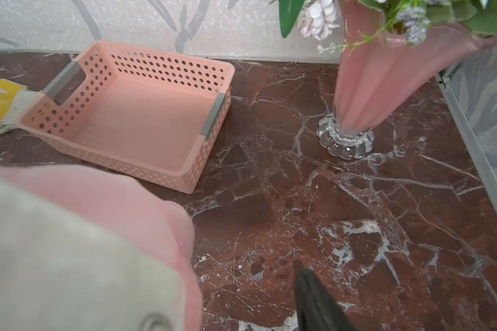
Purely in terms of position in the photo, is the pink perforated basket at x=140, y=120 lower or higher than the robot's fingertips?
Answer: higher
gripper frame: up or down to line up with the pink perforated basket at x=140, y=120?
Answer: down
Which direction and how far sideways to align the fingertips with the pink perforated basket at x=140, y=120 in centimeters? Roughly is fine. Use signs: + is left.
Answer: +19
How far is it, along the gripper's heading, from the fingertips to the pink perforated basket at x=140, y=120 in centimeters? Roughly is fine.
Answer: 35
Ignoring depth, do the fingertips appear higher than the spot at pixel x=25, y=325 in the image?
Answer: yes
